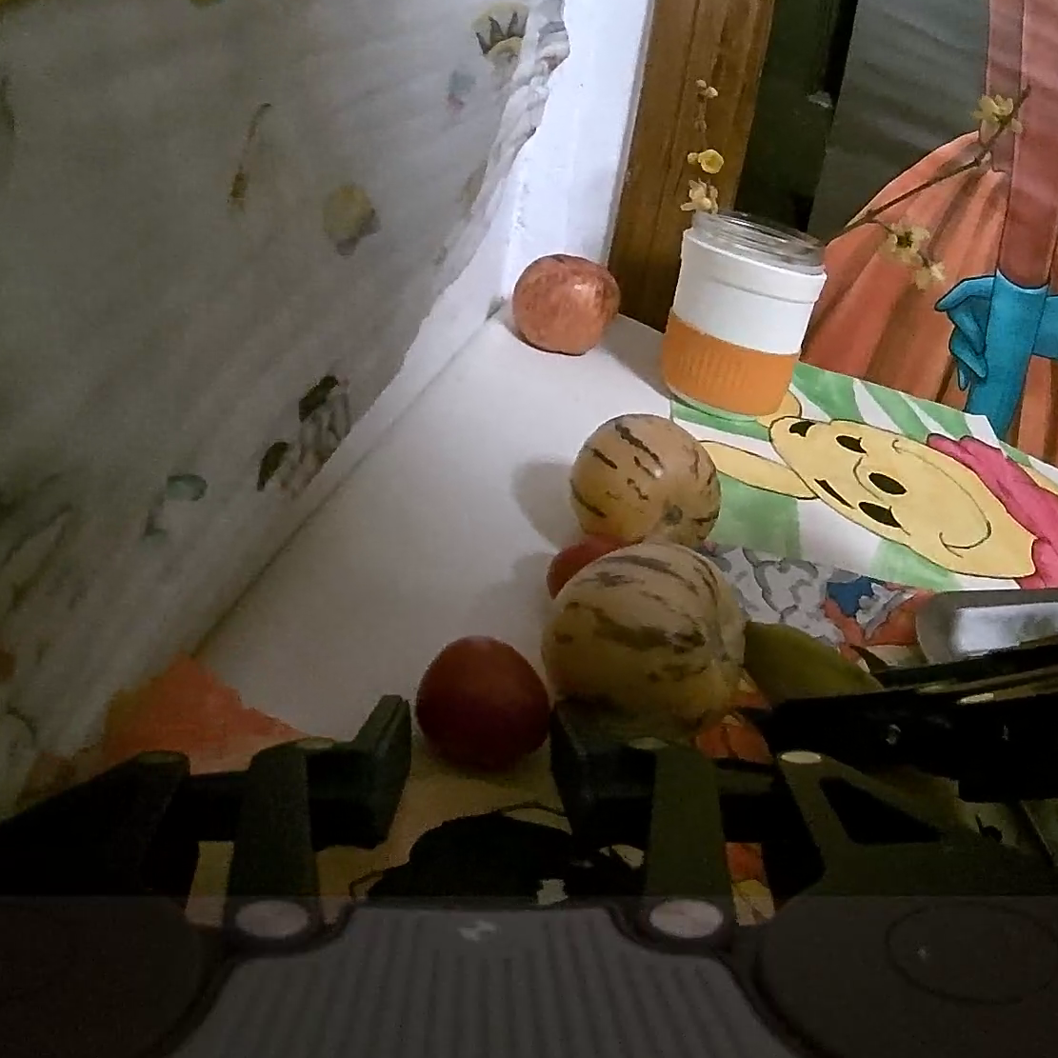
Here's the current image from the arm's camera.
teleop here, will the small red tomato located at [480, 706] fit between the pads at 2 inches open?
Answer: Yep
